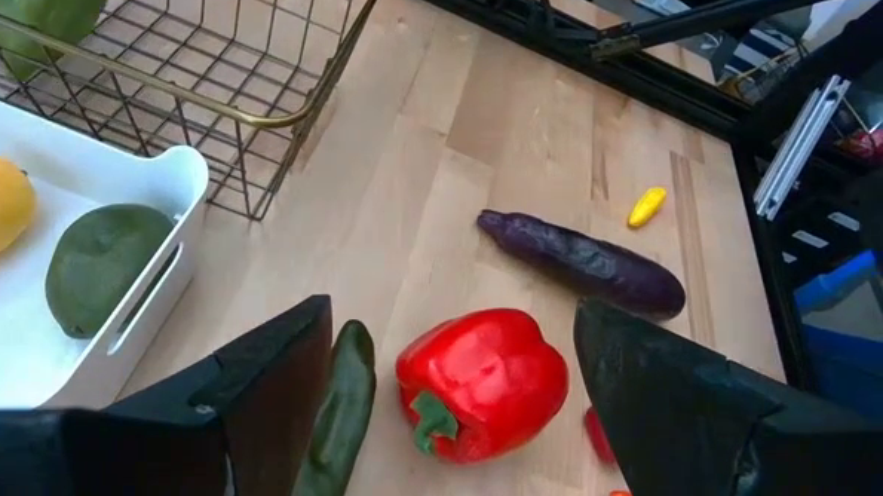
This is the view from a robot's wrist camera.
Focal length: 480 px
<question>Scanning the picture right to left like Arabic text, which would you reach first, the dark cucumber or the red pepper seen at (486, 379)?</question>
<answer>the red pepper</answer>
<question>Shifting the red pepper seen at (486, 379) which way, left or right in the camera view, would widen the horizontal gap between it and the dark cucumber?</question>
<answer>right</answer>
